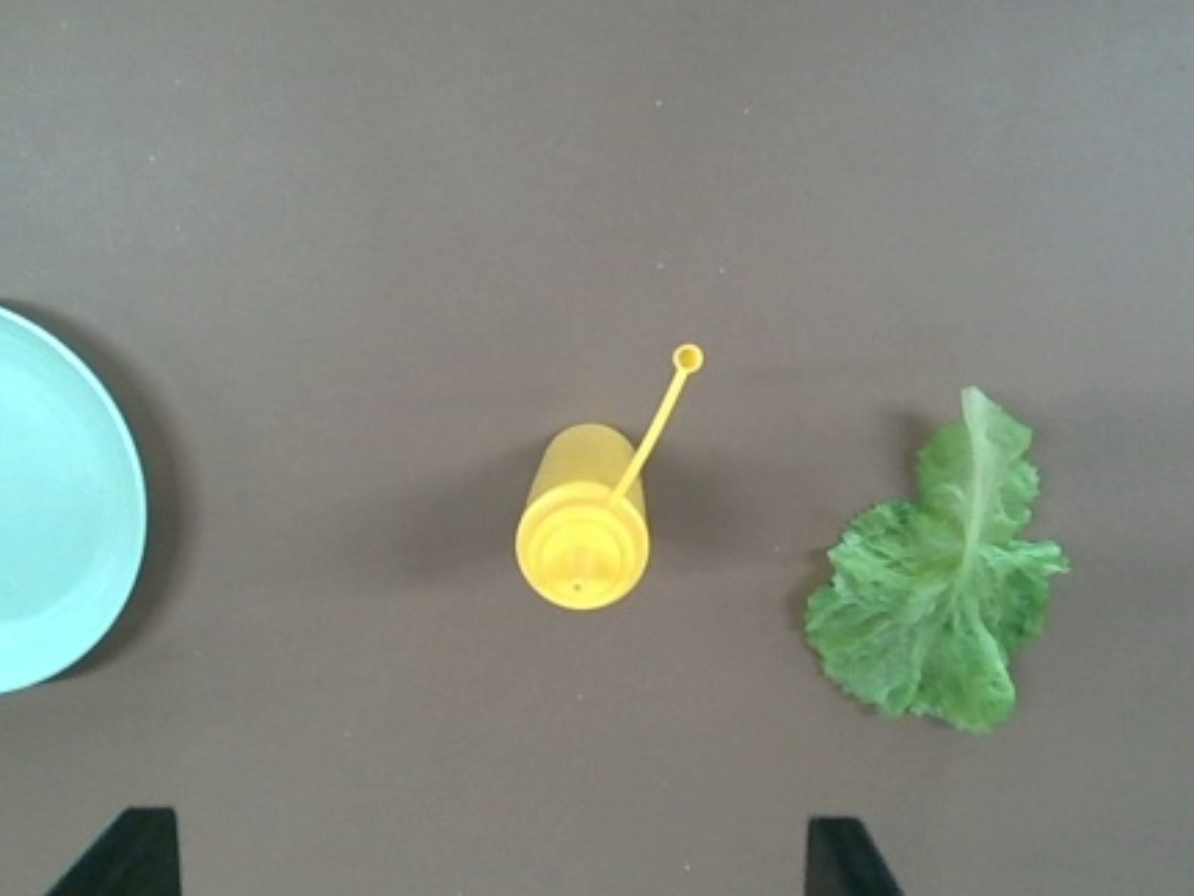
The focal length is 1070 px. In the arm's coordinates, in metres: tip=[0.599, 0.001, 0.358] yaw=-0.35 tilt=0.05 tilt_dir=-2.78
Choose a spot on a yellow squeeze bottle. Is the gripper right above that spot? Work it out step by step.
Yellow squeeze bottle: at (580, 536)
Going straight down, the gripper lands at: (558, 533)
Gap right in the image ~ 0.008 m
Gap up in the image ~ 0.000 m
Image right, in the arm's axes = (cos(yaw), sin(yaw)) = (cos(-0.35), sin(-0.35)) = (0.939, -0.343)
Image up, in the arm's axes = (-sin(yaw), cos(yaw)) = (0.343, 0.939)
Move = gap right * image right + gap up * image up = 0.008 * (0.939, -0.343) + 0.000 * (0.343, 0.939) = (0.008, -0.003) m
New position = tip + move = (0.599, 0.001) + (0.008, -0.003) = (0.607, -0.002) m
Length of the move = sqrt(0.008**2 + (-0.003)**2) = 0.009 m
Lined up (within 0.02 m)? 0.009 < 0.02, so yes
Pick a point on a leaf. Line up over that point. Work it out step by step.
Leaf: at (925, 613)
Going straight down, the gripper lands at: (558, 533)
Gap right in the image ~ 0.168 m
Gap up in the image ~ -0.071 m
Image right, in the arm's axes = (cos(yaw), sin(yaw)) = (cos(-0.35), sin(-0.35)) = (0.939, -0.343)
Image up, in the arm's axes = (-sin(yaw), cos(yaw)) = (0.343, 0.939)
Move = gap right * image right + gap up * image up = 0.168 * (0.939, -0.343) + (-0.071) * (0.343, 0.939) = (0.133, -0.124) m
New position = tip + move = (0.599, 0.001) + (0.133, -0.124) = (0.732, -0.123) m
Length of the move = sqrt(0.133**2 + (-0.124)**2) = 0.182 m
Lined up before moving (within 0.02 m)? 0.182 >= 0.02, so no
